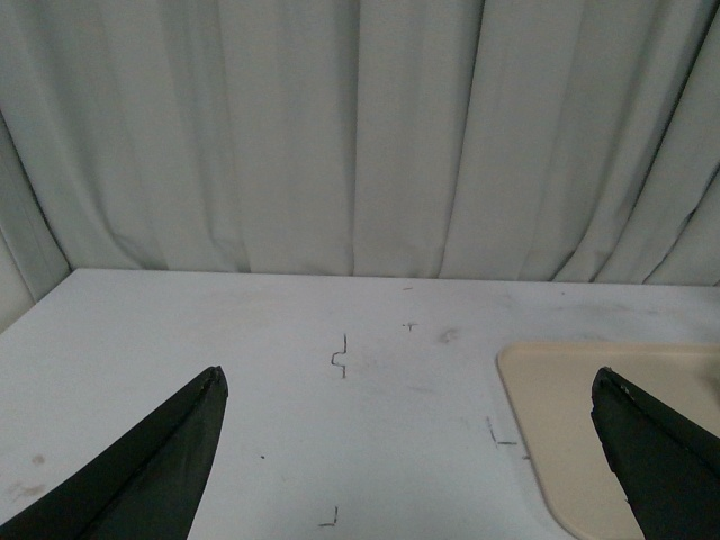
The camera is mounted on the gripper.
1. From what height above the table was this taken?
12.8 inches
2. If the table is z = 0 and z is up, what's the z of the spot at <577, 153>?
7.2 inches
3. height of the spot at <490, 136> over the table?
8.0 inches
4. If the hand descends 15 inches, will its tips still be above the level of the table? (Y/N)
N
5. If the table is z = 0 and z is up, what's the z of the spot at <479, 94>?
9.7 inches
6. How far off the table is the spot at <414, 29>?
11.9 inches
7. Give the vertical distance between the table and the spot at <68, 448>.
0.0 inches
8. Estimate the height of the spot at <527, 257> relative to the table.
1.6 inches
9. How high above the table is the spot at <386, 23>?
12.1 inches
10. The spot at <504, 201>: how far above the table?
4.9 inches
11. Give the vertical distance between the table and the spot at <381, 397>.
0.0 inches
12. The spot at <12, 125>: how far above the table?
8.0 inches
